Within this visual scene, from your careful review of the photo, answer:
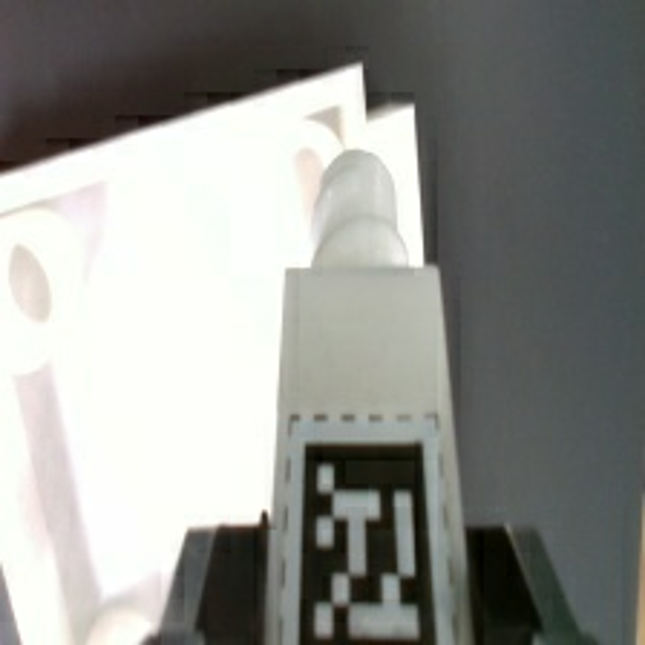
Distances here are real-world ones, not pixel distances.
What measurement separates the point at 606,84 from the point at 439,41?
0.09 metres

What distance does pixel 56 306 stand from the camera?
0.19 meters

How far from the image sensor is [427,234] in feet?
0.75

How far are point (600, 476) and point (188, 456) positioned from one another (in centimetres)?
23.8

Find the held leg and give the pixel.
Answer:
(370, 375)

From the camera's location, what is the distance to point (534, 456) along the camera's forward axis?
26.2cm

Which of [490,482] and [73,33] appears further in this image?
[490,482]

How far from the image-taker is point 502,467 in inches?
10.17

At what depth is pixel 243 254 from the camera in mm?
209

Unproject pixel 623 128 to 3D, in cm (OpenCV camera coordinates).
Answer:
(15.7, -5.7, 24.2)

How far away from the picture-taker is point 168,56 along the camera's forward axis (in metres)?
0.19

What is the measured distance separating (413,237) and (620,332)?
0.14m

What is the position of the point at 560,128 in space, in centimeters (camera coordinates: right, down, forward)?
(11.9, -5.5, 23.4)

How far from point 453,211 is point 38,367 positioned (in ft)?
0.64

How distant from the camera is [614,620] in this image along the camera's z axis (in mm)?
296

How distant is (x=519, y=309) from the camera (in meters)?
0.24

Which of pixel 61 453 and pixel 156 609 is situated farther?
pixel 156 609
